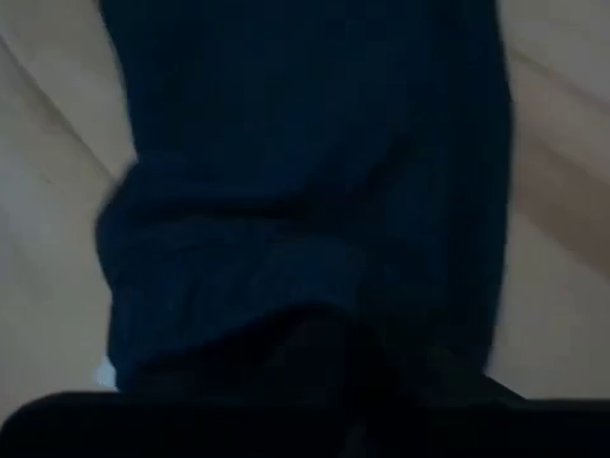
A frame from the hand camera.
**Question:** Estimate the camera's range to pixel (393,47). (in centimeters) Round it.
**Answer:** Its depth is about 17 centimeters.

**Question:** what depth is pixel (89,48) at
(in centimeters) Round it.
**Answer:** It's roughly 26 centimeters from the lens.

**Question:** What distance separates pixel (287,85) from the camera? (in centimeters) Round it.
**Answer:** It's 18 centimeters away.

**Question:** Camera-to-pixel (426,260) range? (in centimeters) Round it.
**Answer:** I'd say 14 centimeters.

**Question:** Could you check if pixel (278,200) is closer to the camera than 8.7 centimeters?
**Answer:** no

